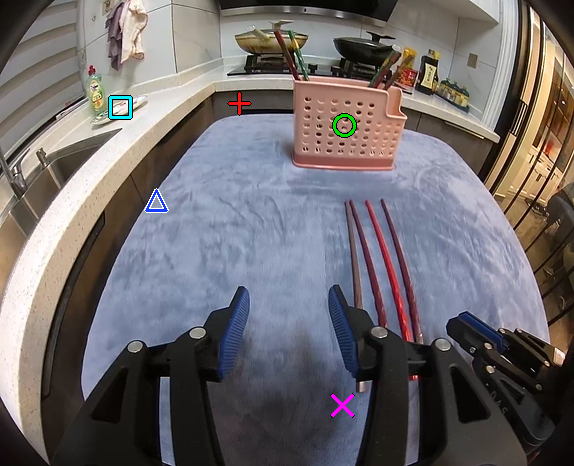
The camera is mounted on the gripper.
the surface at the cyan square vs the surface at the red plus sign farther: the surface at the red plus sign
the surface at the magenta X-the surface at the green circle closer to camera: the surface at the magenta X
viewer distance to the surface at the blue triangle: 30.0 cm
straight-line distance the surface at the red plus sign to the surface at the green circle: 56.5 cm
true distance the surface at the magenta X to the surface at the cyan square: 88.4 cm
